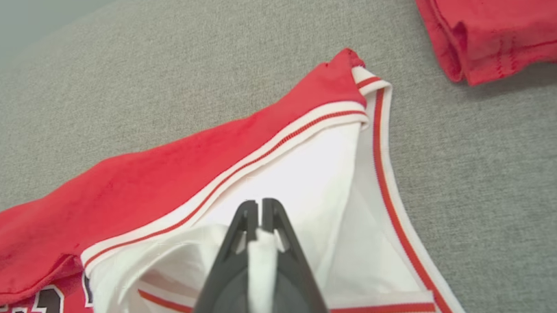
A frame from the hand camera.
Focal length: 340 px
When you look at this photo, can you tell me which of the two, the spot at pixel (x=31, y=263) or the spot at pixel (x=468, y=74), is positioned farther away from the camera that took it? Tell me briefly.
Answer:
Probably the spot at pixel (x=31, y=263).
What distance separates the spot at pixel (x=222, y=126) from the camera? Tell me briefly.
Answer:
Depth: 200 mm.
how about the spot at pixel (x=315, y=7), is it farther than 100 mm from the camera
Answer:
Yep
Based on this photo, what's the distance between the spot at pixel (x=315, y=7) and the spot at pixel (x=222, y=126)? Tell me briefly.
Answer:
Somewhere around 113 mm.
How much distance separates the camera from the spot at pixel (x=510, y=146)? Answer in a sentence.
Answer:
Its depth is about 161 mm.
